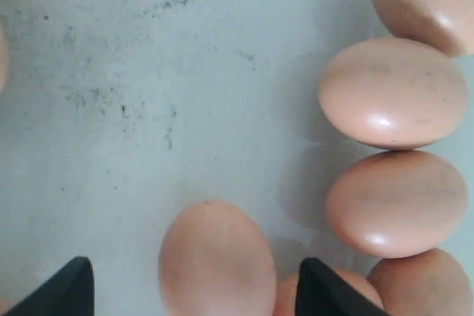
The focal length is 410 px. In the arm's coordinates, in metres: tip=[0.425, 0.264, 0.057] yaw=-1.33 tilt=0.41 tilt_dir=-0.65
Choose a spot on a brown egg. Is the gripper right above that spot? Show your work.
Brown egg: at (398, 203)
Going straight down, the gripper lands at: (177, 260)
Offset right in the picture ≈ 0.083 m
Offset up in the picture ≈ 0.020 m
Picture right, in the arm's axes = (cos(yaw), sin(yaw)) = (cos(-1.33), sin(-1.33)) = (0.238, -0.971)
Picture up, in the arm's axes = (-sin(yaw), cos(yaw)) = (0.971, 0.238)
Move = offset right * picture right + offset up * picture up = 0.083 * (0.238, -0.971) + 0.020 * (0.971, 0.238) = (0.039, -0.076) m
Target = tip + move = (0.425, 0.264) + (0.039, -0.076) = (0.464, 0.188) m
Distance to move = sqrt(0.039^2 + (-0.076)^2) = 0.085 m
Lined up (within 0.02 m)? 0.085 >= 0.02, so no
